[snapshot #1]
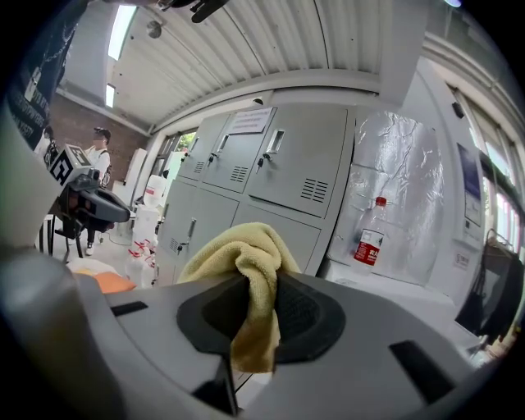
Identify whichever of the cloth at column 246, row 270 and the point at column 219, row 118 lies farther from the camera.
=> point at column 219, row 118
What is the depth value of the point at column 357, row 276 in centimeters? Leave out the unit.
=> 24.9
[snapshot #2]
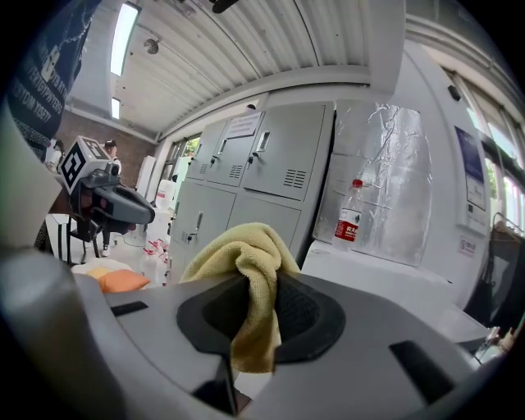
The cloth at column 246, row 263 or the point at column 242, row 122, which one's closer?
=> cloth at column 246, row 263
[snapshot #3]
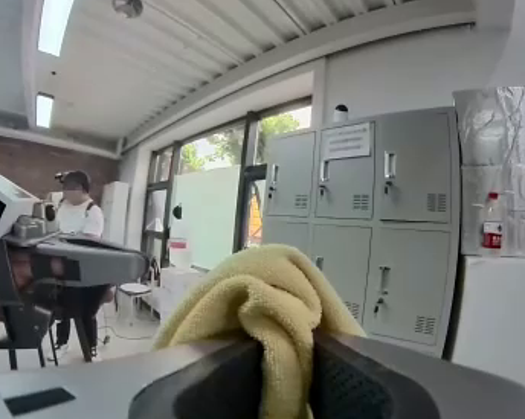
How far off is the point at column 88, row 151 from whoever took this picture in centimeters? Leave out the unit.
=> 421.4
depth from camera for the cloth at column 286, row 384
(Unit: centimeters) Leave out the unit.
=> 8.4
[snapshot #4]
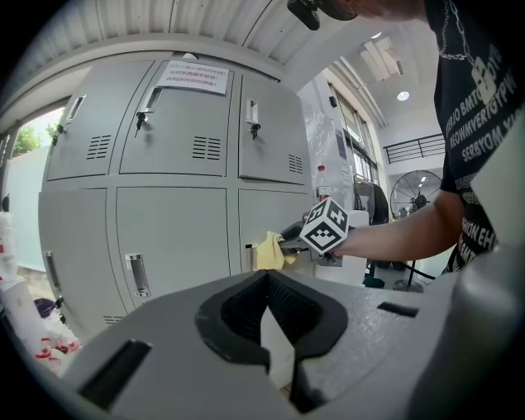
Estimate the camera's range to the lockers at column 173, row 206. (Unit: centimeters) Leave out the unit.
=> 24.5
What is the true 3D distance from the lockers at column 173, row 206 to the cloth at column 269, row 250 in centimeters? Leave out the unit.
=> 25.5
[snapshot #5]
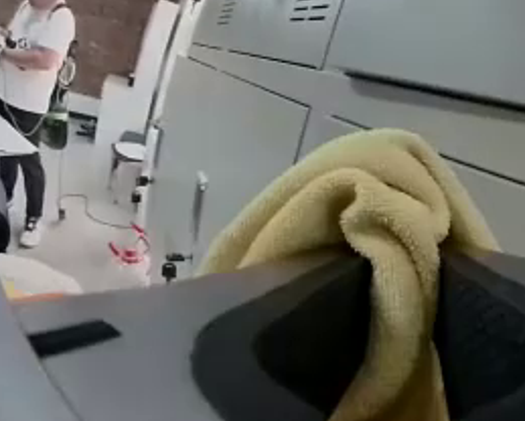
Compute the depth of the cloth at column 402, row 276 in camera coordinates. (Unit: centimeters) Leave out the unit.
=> 9.4
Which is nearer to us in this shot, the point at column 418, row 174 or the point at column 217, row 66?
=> point at column 418, row 174
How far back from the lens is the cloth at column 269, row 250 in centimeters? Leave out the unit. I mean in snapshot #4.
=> 31.8
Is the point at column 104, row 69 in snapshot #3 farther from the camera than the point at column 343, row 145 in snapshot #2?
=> yes
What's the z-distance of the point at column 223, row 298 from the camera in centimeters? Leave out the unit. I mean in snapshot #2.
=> 6.4
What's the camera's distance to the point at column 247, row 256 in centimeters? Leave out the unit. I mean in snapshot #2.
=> 9.3
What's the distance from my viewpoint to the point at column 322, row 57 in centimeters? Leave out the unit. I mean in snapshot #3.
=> 162.9
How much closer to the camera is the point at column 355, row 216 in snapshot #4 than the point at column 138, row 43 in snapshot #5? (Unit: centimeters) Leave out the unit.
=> 400.1
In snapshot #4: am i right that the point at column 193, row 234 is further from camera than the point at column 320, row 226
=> yes
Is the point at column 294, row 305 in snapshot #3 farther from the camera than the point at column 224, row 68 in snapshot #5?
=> no
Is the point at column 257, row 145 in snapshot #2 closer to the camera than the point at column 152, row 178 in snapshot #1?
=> yes
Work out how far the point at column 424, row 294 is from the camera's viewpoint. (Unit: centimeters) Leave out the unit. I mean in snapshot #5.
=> 9.5
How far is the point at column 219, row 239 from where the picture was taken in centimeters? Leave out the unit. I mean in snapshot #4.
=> 29.4
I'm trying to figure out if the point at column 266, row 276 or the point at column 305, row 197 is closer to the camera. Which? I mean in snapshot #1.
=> point at column 266, row 276
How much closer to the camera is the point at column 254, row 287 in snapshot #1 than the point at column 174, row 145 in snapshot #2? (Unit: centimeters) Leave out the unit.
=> 314.8
